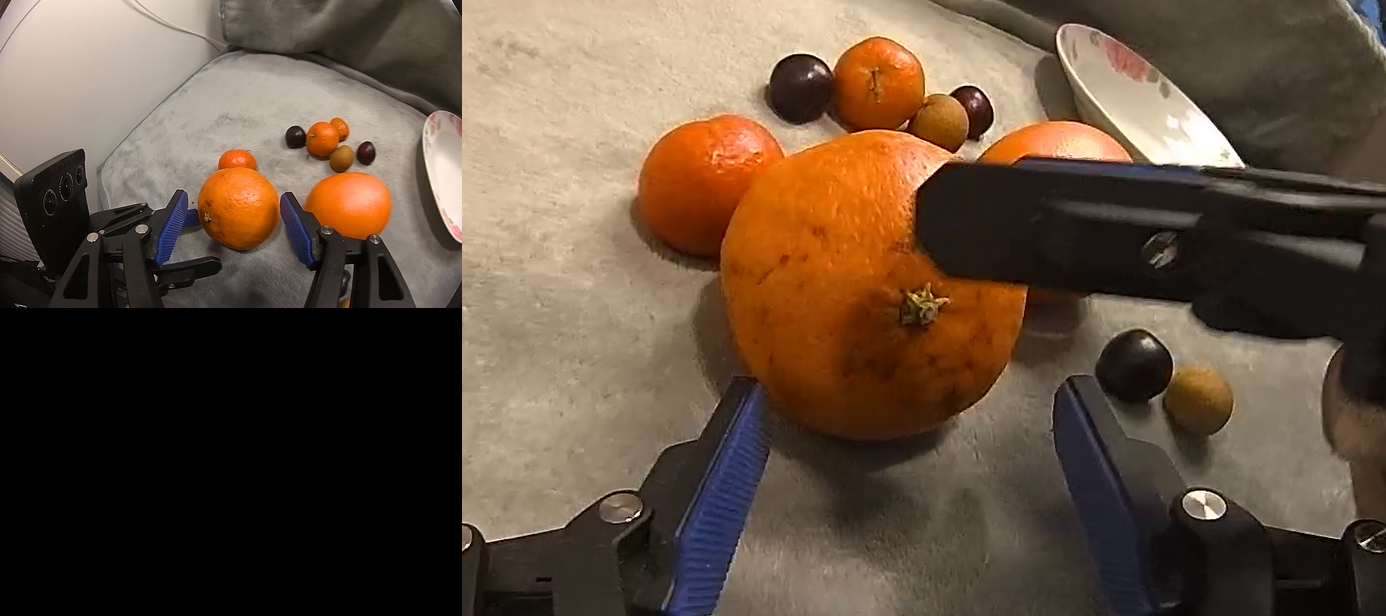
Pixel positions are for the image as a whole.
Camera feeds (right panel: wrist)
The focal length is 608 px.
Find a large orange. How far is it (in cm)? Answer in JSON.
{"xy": [869, 287], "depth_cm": 11.4}
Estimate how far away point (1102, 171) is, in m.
0.087
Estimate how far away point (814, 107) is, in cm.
21.9
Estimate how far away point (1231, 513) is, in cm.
7.1
